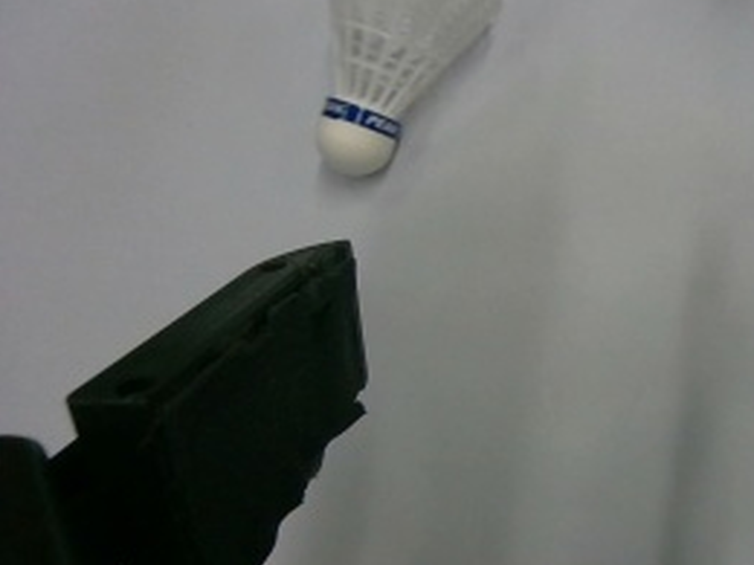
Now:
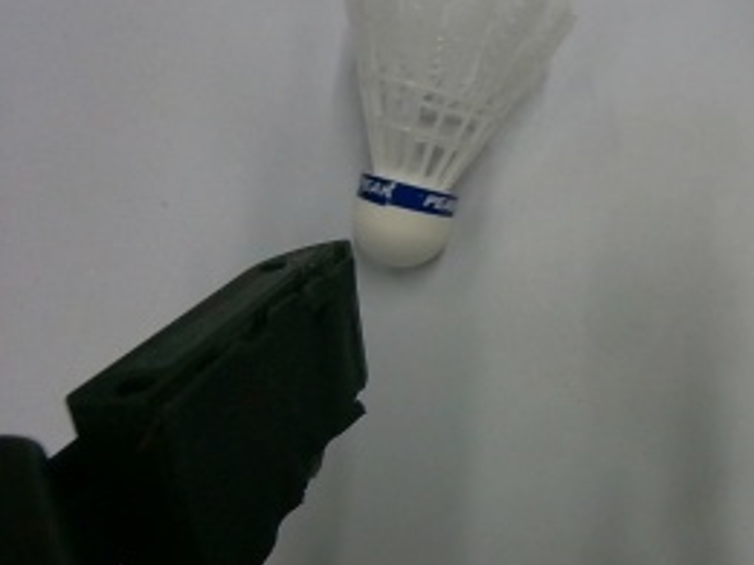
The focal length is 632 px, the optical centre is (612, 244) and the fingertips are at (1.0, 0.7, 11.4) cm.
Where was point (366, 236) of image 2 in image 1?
[326, 146]
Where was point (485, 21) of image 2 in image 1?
out of view
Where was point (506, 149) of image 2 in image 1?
[450, 96]
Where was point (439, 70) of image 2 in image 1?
[382, 18]
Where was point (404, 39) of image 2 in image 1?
out of view
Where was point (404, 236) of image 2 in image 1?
[358, 149]
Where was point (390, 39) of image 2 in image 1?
out of view
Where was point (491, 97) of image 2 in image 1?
[425, 43]
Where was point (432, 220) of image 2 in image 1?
[381, 139]
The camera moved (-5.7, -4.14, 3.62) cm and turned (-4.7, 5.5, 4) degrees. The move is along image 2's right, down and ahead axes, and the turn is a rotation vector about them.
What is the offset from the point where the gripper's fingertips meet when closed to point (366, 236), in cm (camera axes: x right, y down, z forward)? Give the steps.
Same point in image 1: (326, 146)
Lens distortion: small
Without the rotation = (326, 146) rotated by (4.7, -5.5, -4) degrees = (236, 110)
Shift in x = 236 - 366 = -130 px
Pixels from centre = 236 - 612 = -376 px
Depth = (focal length · move right - pixels from centre · move ahead) / shift = (632 · (-5.7) - (-376) · 3.62) / (-130) = (-3602.4 - (-1361.12)) / (-130) = -2241.28 / (-130) = 17.2 cm
Right of the camera = (x - centre x) · depth / focal length = (366 - 612) · 17.2 / 632 = -6.7 cm
Down from the camera = (y - centre y) · depth / focal length = (236 - 244) · 17.2 / 632 = -0.2 cm
Offset = (right, down, depth) - fingertips = (-6.7, -0.2, 17.2) - (1.0, 0.7, 11.4) = (-7.7, -0.9, 5.8) cm
If I closed now, would that point be between the fingertips? no
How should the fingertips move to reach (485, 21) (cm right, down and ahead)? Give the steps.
Same point in image 1: out of view, so can't triangulate
Depth by eye ≈ 15.2 cm
Right of the camera = (x - centre x) · depth / focal length = (485 - 612) · 15.2 / 632 = -3.1 cm
Down from the camera = (y - centre y) · depth / focal length = (21 - 244) · 15.2 / 632 = -5.4 cm
Offset = (right, down, depth) - fingertips = (-3.1, -5.4, 15.2) - (1.0, 0.7, 11.4) = (-4.1, -6.1, 3.8) cm
If I closed now, would that point be between the fingertips? no
